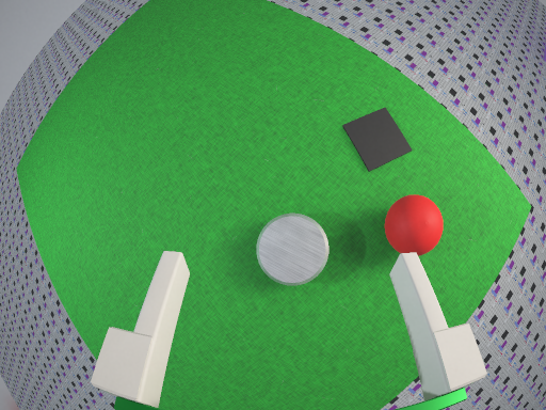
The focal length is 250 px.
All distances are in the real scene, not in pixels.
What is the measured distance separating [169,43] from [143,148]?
0.806 ft

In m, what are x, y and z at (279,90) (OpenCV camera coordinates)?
(0.011, -0.175, 0.354)

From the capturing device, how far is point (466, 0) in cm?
118.2

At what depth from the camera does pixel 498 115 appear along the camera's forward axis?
3.386ft

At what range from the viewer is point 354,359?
279 millimetres

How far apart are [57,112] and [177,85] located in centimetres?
40.9

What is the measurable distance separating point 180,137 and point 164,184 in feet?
0.257

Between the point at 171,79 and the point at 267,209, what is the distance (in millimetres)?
304

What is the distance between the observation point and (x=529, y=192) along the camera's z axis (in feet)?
3.066

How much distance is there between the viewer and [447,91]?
1.108 m

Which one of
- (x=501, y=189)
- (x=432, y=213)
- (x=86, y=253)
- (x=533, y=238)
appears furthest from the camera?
(x=533, y=238)

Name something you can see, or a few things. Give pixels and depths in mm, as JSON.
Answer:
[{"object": "tile", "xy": [376, 139], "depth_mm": 316}, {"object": "can", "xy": [292, 249], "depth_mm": 281}, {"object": "ball", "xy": [414, 224], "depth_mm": 231}]

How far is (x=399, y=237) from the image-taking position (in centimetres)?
24.4

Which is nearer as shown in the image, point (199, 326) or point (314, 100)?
point (199, 326)

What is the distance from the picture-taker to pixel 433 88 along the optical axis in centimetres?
112.3

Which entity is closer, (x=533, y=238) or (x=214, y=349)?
(x=214, y=349)

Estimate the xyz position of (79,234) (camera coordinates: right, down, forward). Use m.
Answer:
(-0.371, 0.056, 0.375)

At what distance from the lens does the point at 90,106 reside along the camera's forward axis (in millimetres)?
425
